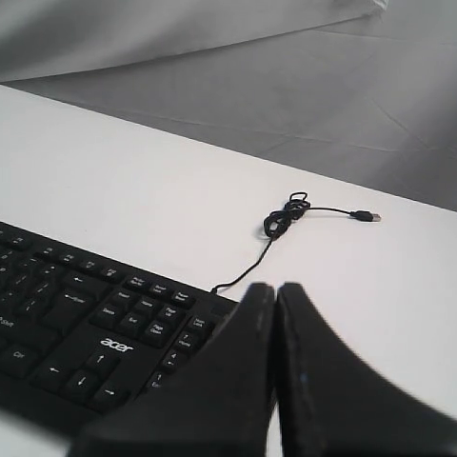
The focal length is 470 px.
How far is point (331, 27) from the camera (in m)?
0.96
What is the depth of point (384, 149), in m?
1.08
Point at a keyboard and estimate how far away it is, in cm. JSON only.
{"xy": [75, 332], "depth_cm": 32.4}
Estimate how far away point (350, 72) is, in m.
1.01
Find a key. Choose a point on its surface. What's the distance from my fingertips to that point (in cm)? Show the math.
Where the fingertips would meet: pixel (274, 341), depth ≈ 12.0 cm
Key: pixel (16, 361), depth ≈ 29.3 cm
Forward = object depth - fingertip depth = 29.3 - 12.0 = 17.3 cm
Right of the fingertips ≈ -15.7 cm
Down from the fingertips ≈ 6.0 cm
Total distance = sqrt(forward^2 + right^2 + down^2) = sqrt(17.3^2 + (-15.7)^2 + 6.0^2) = 24.1 cm
